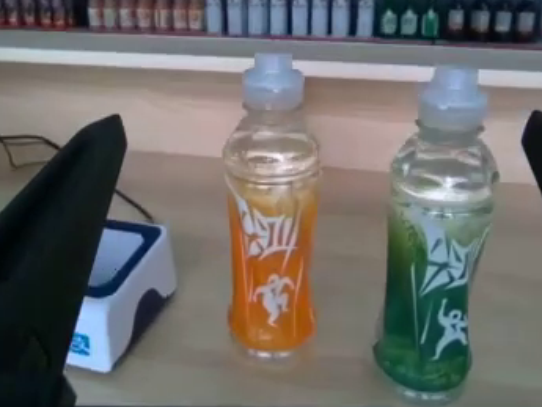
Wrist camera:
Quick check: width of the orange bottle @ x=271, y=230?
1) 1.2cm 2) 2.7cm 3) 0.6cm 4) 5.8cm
4)
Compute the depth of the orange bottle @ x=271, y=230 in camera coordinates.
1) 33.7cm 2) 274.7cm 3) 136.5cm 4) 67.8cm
1)
